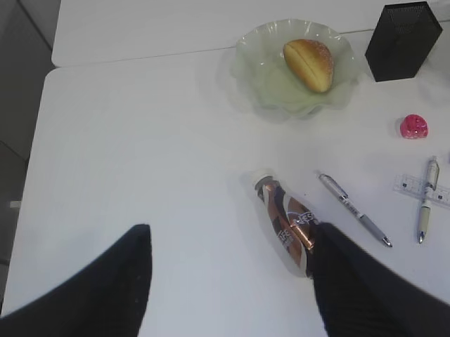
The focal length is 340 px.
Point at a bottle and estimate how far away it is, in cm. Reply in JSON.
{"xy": [292, 220], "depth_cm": 45.7}
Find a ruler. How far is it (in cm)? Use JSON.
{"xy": [410, 185], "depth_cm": 52.2}
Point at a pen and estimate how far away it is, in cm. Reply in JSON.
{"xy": [328, 182], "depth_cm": 53.0}
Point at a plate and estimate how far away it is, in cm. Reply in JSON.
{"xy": [261, 73], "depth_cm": 64.6}
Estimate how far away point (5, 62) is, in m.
1.185
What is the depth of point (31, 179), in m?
0.574
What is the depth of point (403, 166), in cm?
54.3
